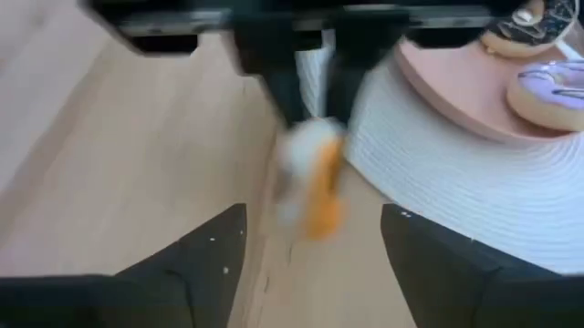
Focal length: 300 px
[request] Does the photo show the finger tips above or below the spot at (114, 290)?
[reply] above
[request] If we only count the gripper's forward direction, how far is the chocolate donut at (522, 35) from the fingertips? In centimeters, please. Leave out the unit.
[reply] 21.1
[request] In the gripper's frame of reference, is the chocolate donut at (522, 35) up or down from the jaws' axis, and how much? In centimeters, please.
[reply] up: 7.4
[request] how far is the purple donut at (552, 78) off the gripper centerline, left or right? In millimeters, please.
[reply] right: 210
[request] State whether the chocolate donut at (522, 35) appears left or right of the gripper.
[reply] right
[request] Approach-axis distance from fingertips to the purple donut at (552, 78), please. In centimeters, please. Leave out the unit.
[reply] 16.3
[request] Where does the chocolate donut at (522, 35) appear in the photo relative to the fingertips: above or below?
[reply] above
